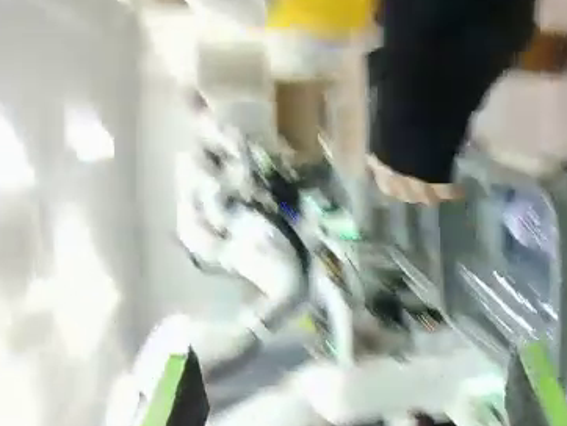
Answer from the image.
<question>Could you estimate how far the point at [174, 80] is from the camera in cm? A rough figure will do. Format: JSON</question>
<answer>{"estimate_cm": 499}</answer>
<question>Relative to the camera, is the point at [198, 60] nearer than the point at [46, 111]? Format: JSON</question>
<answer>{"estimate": false}</answer>
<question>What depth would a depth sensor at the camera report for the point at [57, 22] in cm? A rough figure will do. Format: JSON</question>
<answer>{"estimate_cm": 370}</answer>
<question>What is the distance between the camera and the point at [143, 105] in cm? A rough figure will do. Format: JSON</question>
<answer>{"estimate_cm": 502}</answer>
